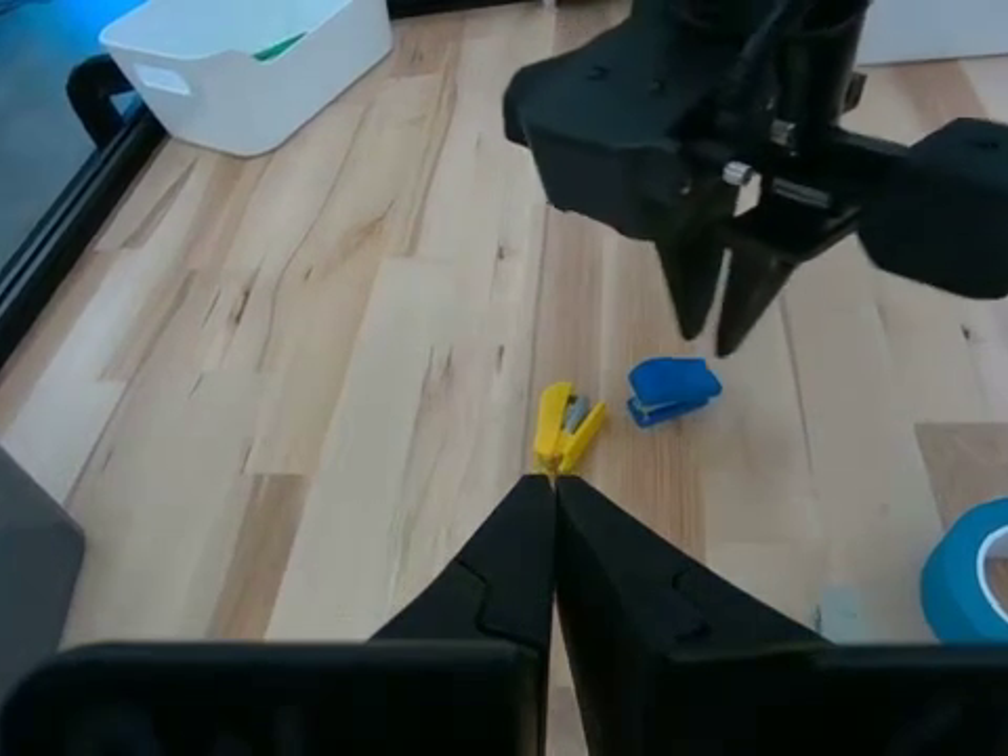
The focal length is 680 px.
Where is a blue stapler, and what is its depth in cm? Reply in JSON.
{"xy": [677, 387], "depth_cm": 29.4}
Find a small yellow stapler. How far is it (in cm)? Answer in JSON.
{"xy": [568, 418], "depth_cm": 30.0}
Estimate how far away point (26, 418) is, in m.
0.38
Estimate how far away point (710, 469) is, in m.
0.29
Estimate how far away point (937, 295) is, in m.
0.32
